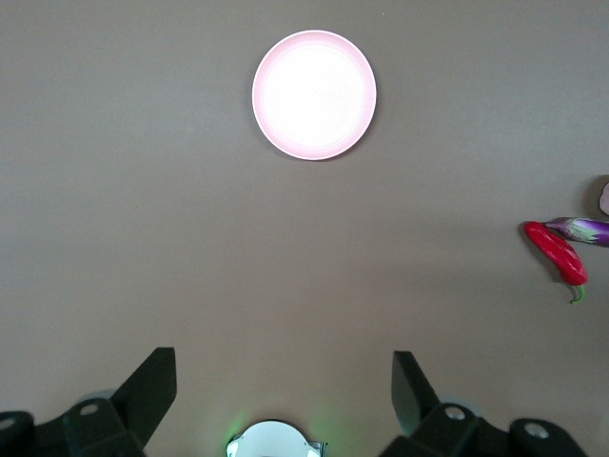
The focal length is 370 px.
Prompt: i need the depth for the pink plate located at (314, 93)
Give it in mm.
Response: 607 millimetres

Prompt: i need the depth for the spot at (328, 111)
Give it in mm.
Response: 611 millimetres

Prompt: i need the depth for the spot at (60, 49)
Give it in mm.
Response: 622 millimetres

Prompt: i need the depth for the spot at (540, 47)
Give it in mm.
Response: 579 millimetres

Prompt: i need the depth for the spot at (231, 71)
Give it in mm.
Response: 613 millimetres

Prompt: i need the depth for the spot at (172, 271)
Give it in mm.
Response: 685 millimetres

